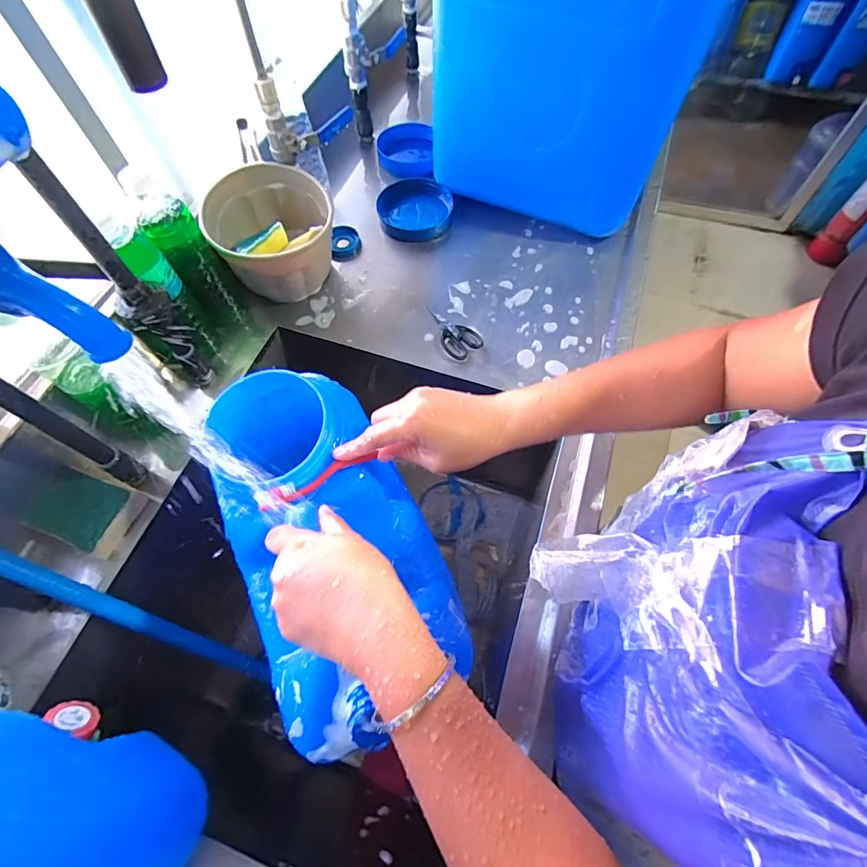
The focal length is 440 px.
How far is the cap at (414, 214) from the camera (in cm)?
71.4
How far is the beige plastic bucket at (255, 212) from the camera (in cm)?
62.7
